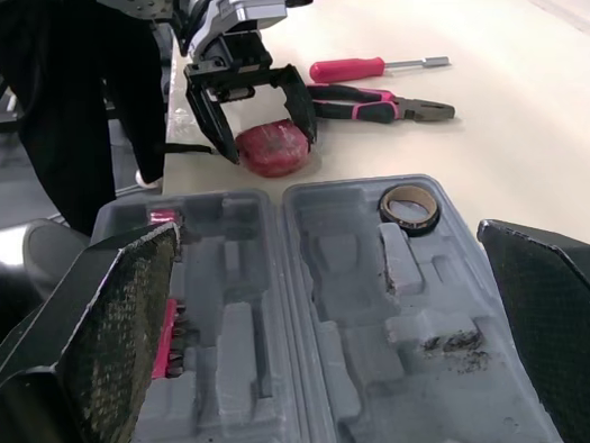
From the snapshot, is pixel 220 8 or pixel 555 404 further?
pixel 220 8

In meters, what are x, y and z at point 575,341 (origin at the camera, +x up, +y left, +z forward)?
(-0.019, -0.044, 0.069)

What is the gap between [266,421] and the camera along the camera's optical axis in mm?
213

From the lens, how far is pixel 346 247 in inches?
11.58

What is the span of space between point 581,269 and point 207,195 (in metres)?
0.260

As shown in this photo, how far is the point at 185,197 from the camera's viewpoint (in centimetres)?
30.3

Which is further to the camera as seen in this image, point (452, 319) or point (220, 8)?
point (220, 8)

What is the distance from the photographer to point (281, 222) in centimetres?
30.9

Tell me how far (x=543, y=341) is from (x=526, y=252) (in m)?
0.016

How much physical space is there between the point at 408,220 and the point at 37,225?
322 millimetres

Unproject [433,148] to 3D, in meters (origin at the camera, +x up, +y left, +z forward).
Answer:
(0.064, -0.121, 0.387)

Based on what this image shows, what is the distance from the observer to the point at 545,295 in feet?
0.251

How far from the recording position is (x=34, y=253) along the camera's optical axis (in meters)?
0.370

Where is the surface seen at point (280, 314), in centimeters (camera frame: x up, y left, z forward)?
(-5.4, 0.9, 25.6)

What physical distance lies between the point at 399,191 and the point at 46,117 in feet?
2.409

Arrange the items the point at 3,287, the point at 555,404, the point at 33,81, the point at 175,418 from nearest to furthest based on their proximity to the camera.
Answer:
1. the point at 555,404
2. the point at 175,418
3. the point at 3,287
4. the point at 33,81

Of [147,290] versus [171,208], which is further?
[171,208]

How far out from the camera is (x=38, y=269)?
0.364 metres

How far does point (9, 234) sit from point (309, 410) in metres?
0.317

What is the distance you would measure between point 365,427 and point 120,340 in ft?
0.568

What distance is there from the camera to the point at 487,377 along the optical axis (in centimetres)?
23.1

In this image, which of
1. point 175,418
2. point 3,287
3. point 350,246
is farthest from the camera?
point 3,287

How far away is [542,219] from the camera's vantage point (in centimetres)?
32.6
